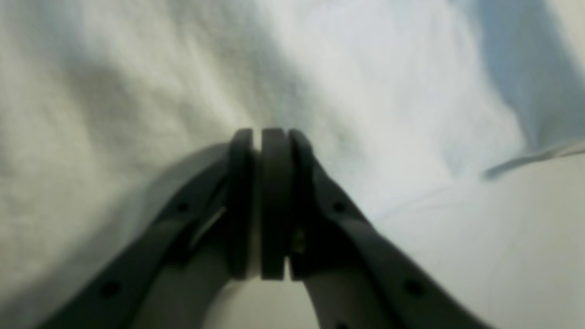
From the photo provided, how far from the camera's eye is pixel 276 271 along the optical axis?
0.320ft

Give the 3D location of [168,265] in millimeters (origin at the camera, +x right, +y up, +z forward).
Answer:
(-25, -20, 68)

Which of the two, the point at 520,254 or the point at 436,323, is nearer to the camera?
the point at 436,323

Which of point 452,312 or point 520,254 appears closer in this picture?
point 452,312

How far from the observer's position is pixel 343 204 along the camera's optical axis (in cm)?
8.7

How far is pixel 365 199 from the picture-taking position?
151 mm

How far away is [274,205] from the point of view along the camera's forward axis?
0.313 feet

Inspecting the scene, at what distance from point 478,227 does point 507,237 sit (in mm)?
20

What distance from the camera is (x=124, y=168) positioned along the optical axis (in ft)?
0.369

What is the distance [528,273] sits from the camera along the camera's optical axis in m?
0.184

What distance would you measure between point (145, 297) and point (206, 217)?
27 mm

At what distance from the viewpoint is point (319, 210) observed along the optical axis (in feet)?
0.281

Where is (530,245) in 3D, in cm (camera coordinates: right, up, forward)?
(12.1, -4.2, 18.7)

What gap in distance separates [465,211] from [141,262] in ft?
0.508

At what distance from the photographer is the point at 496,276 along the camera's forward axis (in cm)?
17.5

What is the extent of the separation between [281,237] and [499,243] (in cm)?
13.4
